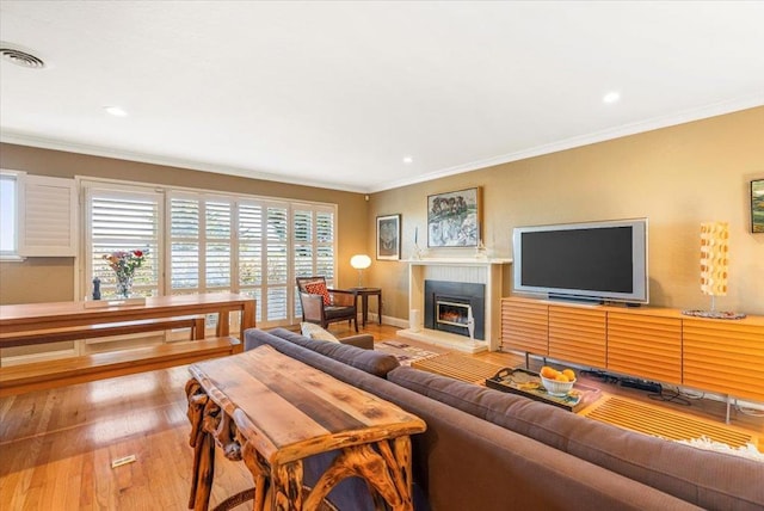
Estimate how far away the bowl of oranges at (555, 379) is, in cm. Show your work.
Edge pixels: (539, 377), (576, 377)
Actual size ≈ 22.4 cm
Size in the image = 576 - 539 = 37 px
Focal length ≈ 350 px
Distance from the camera = focal length * actual size / size in the image = 350 * 22.4 / 37 = 211.9 cm
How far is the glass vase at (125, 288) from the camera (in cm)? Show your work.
Edge pixels: (124, 274), (124, 299)
Actual size ≈ 19.7 cm
Size in the image = 299 - 274 = 25 px
Distance from the camera = focal length * actual size / size in the image = 350 * 19.7 / 25 = 275.8 cm
